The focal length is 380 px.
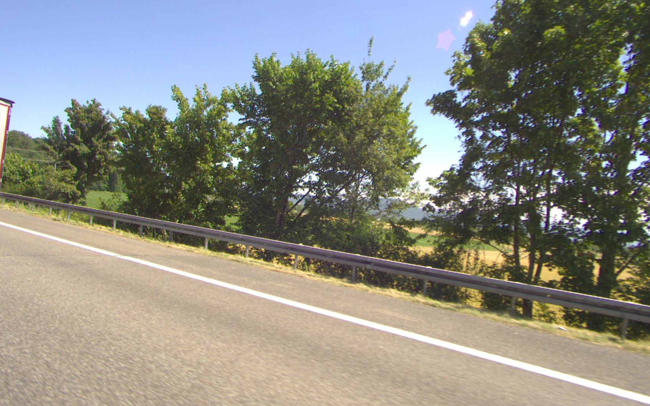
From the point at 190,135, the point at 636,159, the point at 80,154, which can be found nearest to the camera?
the point at 636,159

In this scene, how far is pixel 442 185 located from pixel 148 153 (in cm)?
1672

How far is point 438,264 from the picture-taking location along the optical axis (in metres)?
12.8

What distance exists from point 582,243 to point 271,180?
11327 millimetres

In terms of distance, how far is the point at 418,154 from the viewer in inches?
650

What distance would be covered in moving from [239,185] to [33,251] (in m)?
12.4

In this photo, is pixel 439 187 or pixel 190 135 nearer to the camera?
pixel 439 187

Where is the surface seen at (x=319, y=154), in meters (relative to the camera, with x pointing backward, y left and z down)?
(-18.16, 0.26, -2.20)

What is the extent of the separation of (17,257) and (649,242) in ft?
51.7

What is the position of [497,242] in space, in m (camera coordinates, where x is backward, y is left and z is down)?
(-11.42, -5.24, 1.17)

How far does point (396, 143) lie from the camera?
15329mm

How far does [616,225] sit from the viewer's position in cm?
1039

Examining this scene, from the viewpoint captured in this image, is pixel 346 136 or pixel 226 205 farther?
pixel 226 205

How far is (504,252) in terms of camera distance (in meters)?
12.8

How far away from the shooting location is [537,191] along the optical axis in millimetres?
11156

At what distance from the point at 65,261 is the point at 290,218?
9.94 metres

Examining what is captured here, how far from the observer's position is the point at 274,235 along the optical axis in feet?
54.0

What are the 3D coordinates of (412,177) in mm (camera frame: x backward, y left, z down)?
(-17386, -3996, -1103)

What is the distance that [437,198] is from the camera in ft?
44.7

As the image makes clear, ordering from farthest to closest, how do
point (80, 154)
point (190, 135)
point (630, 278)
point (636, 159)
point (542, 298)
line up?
point (80, 154) → point (190, 135) → point (636, 159) → point (630, 278) → point (542, 298)

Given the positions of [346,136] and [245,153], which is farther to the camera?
[245,153]

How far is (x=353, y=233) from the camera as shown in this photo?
14074 mm

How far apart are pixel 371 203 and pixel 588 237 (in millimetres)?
6726
